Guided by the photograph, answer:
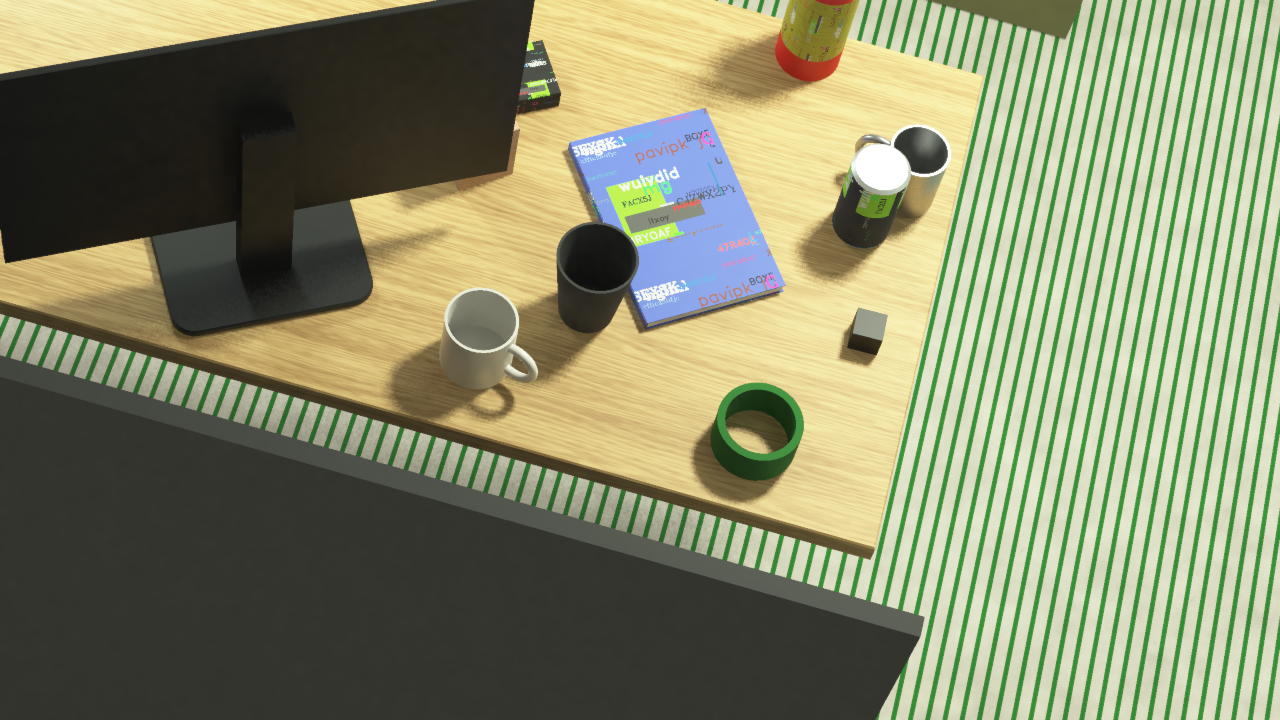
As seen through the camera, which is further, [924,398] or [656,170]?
[924,398]

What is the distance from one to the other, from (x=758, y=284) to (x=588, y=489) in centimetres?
94.9

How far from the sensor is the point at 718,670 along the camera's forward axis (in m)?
2.64

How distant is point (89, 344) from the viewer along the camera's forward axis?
4032 millimetres

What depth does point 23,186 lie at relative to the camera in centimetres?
283.0

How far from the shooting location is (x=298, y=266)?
307.7 centimetres

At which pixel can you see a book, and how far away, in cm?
(678, 216), 316.4 cm

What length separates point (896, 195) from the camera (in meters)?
3.10

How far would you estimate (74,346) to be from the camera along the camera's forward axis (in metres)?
4.03

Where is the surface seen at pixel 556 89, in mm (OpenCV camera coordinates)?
(-94, -304, 3207)

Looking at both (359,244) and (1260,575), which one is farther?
(1260,575)

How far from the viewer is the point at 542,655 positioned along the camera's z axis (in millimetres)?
2712

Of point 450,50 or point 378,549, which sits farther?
point 450,50

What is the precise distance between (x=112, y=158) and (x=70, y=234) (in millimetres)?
138

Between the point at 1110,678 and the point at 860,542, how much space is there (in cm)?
108.9

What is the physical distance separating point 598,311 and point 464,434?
0.634ft

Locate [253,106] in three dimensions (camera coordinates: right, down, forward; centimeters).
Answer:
(-38.2, -25.1, 282.4)

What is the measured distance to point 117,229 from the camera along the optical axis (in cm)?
295.2
